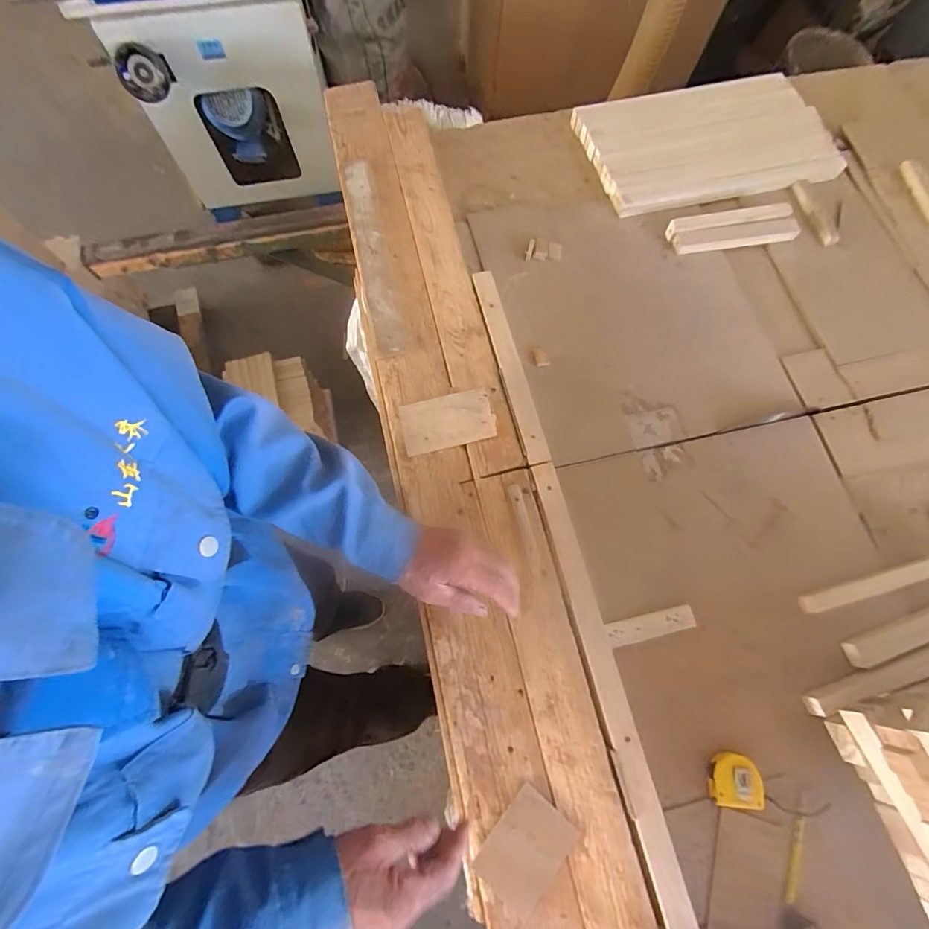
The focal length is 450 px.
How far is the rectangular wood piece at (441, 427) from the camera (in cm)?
65.4
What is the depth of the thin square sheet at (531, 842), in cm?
48.7
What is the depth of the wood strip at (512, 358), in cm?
67.7
